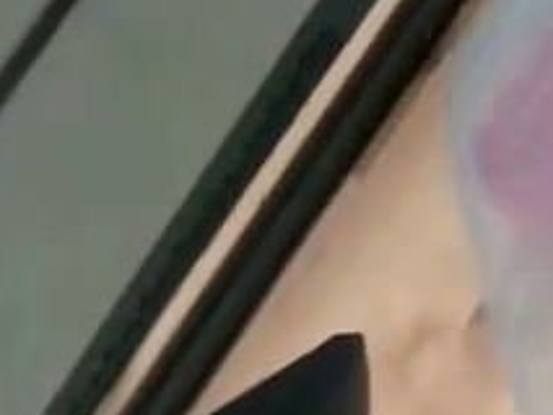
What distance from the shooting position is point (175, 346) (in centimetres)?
41.7

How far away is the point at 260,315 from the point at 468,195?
11.6 cm

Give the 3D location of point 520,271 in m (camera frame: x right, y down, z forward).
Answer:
(0.105, 0.028, 0.351)

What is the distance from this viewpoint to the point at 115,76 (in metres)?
1.79

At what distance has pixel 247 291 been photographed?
1.361ft

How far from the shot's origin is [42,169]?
1.81 m

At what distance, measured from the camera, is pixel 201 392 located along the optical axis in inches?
16.54

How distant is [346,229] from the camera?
0.41m

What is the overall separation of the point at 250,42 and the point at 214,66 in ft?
0.28

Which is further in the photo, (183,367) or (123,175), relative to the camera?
(123,175)

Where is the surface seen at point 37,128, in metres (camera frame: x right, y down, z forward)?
(-0.461, -0.158, 1.857)

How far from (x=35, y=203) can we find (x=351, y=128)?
146.3 cm

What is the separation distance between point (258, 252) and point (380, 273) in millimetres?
60

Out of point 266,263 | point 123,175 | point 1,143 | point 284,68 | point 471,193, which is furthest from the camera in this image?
point 1,143

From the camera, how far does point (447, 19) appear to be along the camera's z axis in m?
0.41

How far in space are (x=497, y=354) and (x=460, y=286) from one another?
36mm

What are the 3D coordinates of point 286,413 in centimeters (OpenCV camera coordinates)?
(0.1, 2.0, 8.2)

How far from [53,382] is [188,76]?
0.61 meters

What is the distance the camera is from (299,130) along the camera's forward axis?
42.6 cm

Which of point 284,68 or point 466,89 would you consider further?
point 284,68

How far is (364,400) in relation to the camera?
0.10 metres

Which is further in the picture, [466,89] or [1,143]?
[1,143]

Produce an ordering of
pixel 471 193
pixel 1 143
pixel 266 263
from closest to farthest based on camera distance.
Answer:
pixel 471 193 → pixel 266 263 → pixel 1 143
